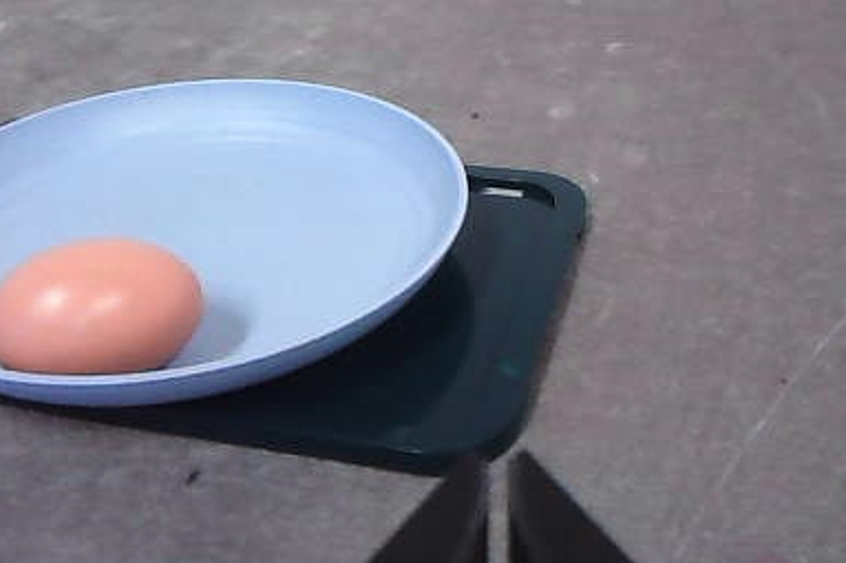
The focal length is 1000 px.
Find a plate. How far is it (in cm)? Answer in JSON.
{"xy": [310, 202], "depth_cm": 38.6}
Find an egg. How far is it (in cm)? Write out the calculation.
Pixel: (100, 305)
Endpoints: (92, 239), (92, 372)
Span in pixels = 372 - 239 = 133 px
Real span ≈ 4.0 cm
Distance from the camera = focal length × real span / span in pixels = 1000 × 4.0 / 133 = 30.1 cm
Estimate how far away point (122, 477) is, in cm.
28.2
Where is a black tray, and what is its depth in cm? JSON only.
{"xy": [434, 389], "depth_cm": 30.4}
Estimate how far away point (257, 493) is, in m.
0.277
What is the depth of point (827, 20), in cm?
56.7
